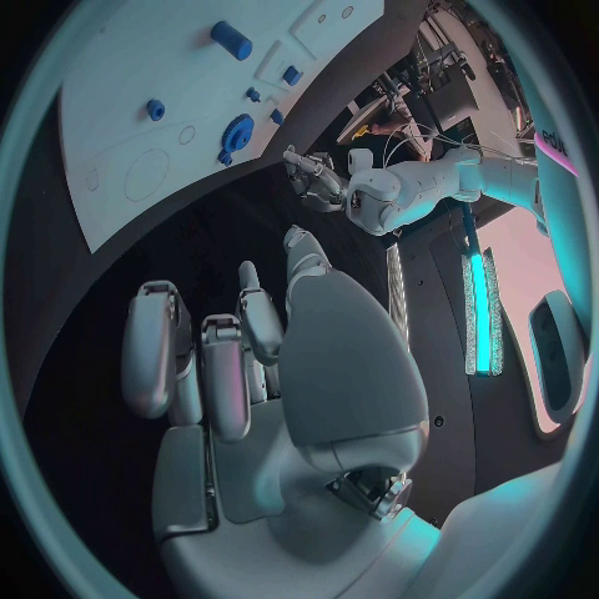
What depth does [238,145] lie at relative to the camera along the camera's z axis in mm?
228

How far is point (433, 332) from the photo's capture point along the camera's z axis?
1.288 m

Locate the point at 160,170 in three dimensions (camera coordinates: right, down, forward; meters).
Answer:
(-0.170, -0.131, 0.147)

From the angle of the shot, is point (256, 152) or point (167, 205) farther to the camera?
point (256, 152)

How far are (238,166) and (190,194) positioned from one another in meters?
0.143

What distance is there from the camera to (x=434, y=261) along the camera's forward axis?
5.546 feet

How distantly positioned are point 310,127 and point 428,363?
5.373 ft

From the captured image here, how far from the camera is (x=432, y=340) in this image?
1.263 metres

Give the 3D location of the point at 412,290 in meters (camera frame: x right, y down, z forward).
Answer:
(1.439, -0.095, 1.770)

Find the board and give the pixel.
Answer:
(150, 101)

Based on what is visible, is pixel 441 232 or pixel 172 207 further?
pixel 441 232

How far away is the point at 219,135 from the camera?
19.4cm

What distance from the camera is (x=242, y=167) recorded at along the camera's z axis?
1.218ft

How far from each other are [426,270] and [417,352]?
37.86 inches

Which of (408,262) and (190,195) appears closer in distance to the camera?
(190,195)

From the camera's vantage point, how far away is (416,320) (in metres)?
1.524

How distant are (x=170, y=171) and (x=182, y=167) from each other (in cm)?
2.3

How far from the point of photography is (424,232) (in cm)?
209.3
